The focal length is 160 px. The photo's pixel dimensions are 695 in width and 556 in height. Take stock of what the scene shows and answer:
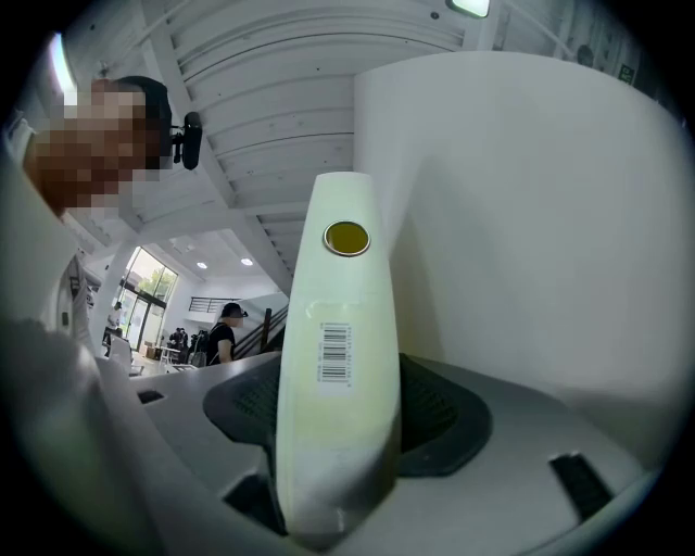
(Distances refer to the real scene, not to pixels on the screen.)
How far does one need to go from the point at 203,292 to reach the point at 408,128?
31.765 feet

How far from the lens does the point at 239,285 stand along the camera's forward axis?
23.129ft

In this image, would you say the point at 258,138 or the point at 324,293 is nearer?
the point at 324,293

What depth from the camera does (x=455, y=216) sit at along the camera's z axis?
3.44 inches

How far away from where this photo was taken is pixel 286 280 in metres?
2.839

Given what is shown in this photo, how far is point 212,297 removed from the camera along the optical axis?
6.551 metres

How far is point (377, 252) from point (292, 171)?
1.622 metres

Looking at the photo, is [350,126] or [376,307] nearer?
[376,307]

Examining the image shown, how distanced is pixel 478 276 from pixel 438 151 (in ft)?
0.308

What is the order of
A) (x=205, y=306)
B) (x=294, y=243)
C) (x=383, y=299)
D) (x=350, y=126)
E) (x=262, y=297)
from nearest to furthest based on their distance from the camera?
(x=383, y=299) → (x=350, y=126) → (x=294, y=243) → (x=262, y=297) → (x=205, y=306)

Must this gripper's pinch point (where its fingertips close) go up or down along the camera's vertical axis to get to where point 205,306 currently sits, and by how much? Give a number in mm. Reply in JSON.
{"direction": "down", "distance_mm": 1470}

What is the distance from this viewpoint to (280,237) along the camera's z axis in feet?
6.984

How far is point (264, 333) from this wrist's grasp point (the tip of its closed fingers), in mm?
5491

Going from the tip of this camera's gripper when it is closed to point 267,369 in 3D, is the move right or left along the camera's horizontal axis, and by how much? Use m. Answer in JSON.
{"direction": "left", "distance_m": 0.030}

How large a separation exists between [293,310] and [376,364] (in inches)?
2.02

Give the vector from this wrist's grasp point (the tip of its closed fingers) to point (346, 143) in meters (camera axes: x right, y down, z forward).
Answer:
(0.012, -1.123, 1.014)

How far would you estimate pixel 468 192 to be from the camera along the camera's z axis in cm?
7.3

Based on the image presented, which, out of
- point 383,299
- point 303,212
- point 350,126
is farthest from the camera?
point 303,212

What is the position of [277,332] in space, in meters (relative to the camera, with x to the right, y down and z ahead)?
(-2.379, 1.984, 5.245)

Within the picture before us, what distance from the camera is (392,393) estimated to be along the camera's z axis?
0.224 feet

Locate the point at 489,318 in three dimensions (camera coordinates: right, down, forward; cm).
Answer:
(6.8, 2.1, 6.2)

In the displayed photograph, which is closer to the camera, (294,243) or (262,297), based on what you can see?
(294,243)

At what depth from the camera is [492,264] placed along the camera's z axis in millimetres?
61

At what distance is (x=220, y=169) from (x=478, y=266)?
1.935 metres

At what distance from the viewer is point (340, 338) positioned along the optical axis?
79mm

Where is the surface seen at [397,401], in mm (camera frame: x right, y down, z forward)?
(26, 62, 67)

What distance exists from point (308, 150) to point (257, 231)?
3.730ft
